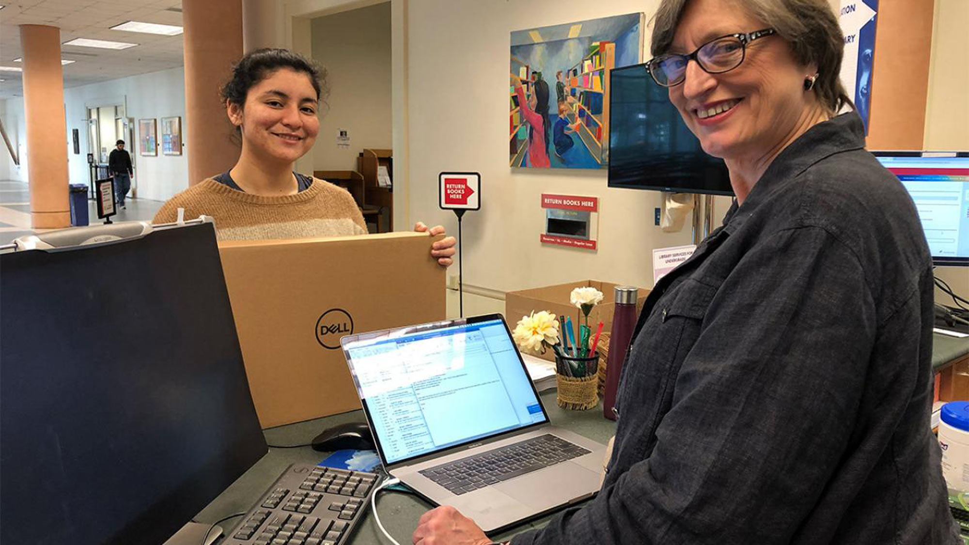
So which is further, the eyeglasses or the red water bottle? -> red water bottle
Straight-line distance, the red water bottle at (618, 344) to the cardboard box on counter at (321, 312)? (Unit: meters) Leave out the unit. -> 0.49
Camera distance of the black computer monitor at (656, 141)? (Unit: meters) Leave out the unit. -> 2.87
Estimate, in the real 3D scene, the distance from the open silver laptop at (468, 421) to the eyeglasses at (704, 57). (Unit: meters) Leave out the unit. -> 0.65
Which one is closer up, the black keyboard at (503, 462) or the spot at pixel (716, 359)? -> spot at pixel (716, 359)
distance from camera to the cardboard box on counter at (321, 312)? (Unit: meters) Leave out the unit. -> 1.63
